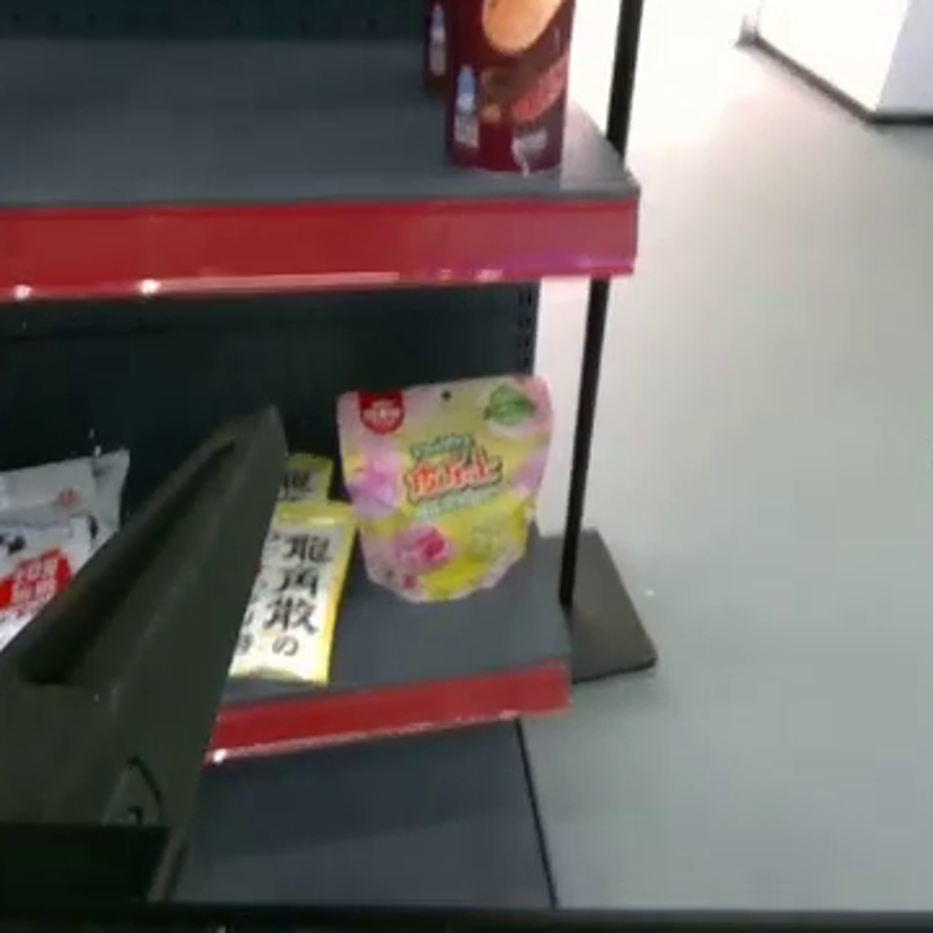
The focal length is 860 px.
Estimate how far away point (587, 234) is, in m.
0.445
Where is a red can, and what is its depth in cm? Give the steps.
Location: (501, 120)
Edge pixels: (452, 86), (566, 86)
Span in pixels = 566 - 452 = 114 px
Actual span: about 5.7 cm
Depth = focal length * actual span / span in pixels = 860 * 5.7 / 114 = 43.0 cm
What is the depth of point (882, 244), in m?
2.513
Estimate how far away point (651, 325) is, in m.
2.083
